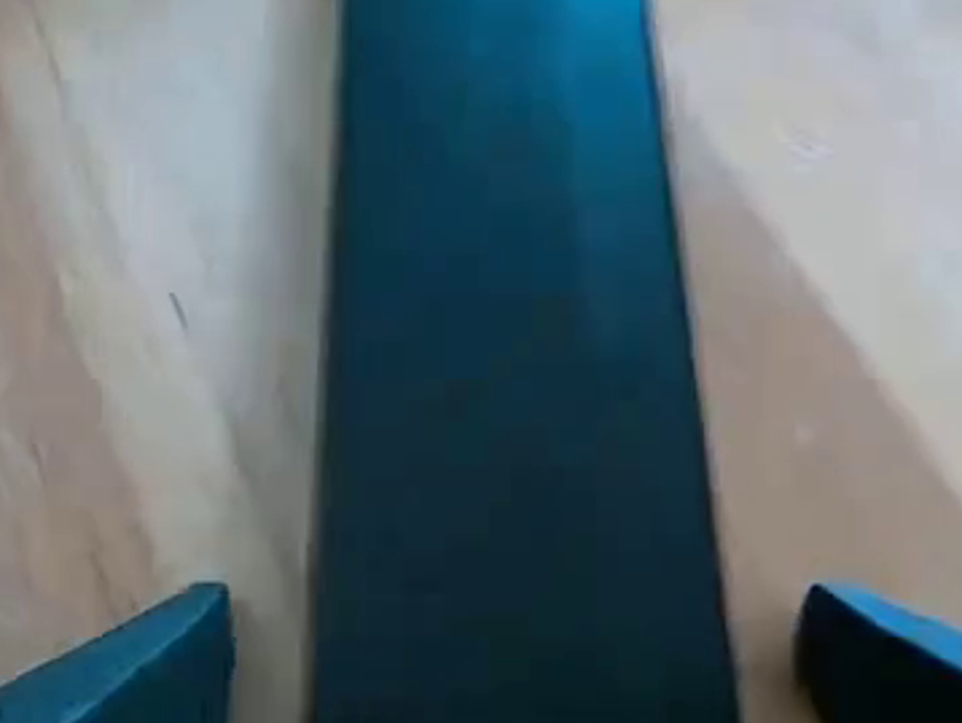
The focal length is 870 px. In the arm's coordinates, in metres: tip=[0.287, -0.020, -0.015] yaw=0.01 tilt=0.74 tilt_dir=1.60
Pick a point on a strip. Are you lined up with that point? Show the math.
Strip: pixel (511, 477)
Spot straight below the gripper: (533, 627)
Error right in the picture: about -0.003 m
Error up in the picture: about 0.019 m
Picture right, in the arm's axes = (cos(yaw), sin(yaw)) = (cos(0.01), sin(0.01)) = (1.000, 0.010)
Picture up, in the arm's axes = (-sin(yaw), cos(yaw)) = (-0.010, 1.000)
Move = error right * picture right + error up * picture up = -0.003 * (1.000, 0.010) + 0.019 * (-0.010, 1.000) = (-0.003, 0.019) m
New position = tip + move = (0.287, -0.020) + (-0.003, 0.019) = (0.284, -0.001) m
Distance to move = sqrt((-0.003)^2 + 0.019^2) = 0.019 m
Lined up (within 0.02 m)? 0.019 < 0.02, so yes
